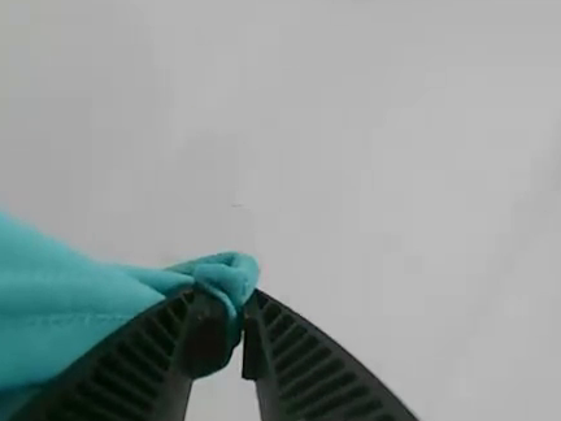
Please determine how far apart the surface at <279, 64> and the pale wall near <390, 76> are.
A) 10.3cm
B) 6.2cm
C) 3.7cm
B
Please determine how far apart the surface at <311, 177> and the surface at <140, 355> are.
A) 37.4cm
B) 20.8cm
B
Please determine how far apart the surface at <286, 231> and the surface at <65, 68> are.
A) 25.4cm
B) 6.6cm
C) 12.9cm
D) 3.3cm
C
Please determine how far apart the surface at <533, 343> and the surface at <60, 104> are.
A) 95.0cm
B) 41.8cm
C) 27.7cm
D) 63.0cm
C
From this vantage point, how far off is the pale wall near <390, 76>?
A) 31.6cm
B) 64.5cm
A
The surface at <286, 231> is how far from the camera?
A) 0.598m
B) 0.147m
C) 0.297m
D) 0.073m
C
